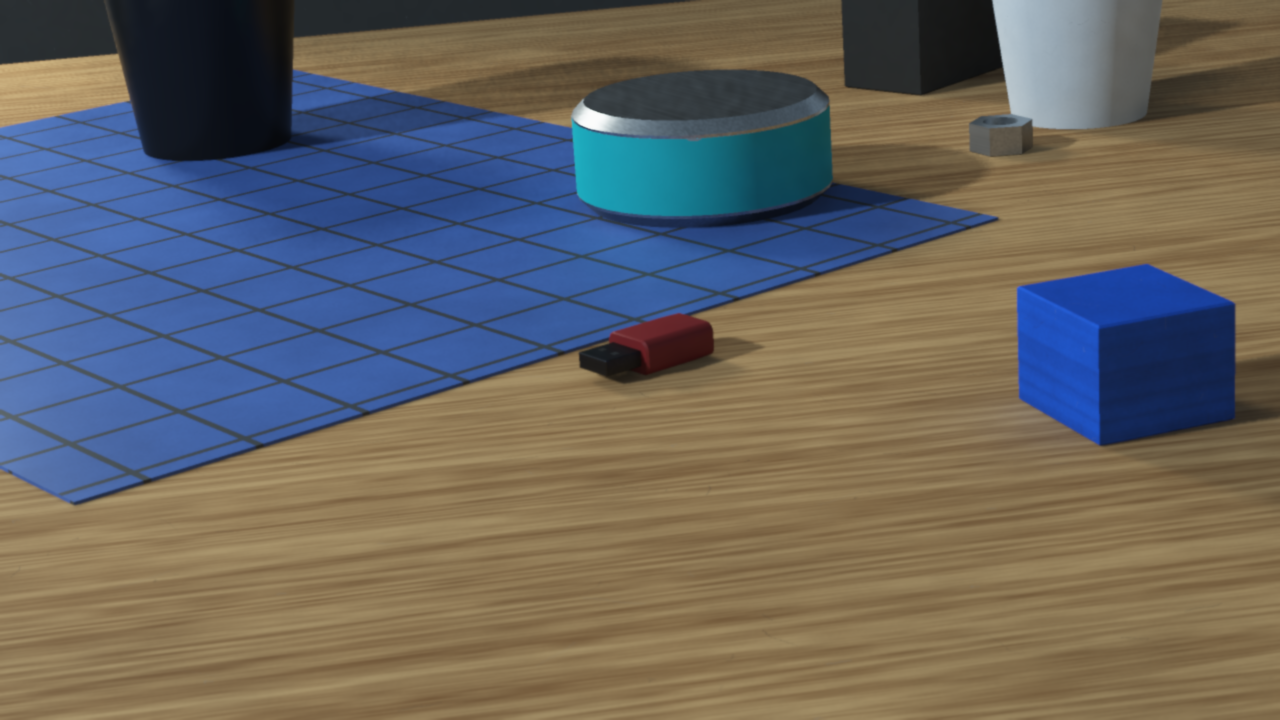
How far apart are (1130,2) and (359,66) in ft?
1.191

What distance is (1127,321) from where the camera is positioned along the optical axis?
2.012ft

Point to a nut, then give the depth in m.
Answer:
(1001, 135), 0.897 m

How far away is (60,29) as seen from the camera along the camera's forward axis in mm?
1302

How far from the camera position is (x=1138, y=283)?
0.641 m

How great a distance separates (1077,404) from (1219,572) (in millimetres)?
91

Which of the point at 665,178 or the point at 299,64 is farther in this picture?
the point at 299,64

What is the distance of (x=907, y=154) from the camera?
35.84 inches

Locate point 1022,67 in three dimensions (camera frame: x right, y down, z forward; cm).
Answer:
(13.7, -10.5, 93.2)

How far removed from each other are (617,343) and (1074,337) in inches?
5.26

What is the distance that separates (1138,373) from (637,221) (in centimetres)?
25.3

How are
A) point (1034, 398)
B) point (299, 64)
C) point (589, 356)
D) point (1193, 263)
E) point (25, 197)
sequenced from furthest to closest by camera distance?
point (299, 64)
point (25, 197)
point (1193, 263)
point (589, 356)
point (1034, 398)

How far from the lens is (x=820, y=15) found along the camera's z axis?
3.842ft

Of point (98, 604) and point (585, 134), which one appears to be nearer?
point (98, 604)

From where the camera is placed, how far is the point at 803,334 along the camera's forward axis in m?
0.719

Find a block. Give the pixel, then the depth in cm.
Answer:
[1126,353], 61.5 cm

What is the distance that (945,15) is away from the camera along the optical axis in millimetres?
1002

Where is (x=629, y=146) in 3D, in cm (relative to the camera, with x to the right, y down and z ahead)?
(-0.3, -6.8, 82.6)

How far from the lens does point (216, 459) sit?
0.650 m
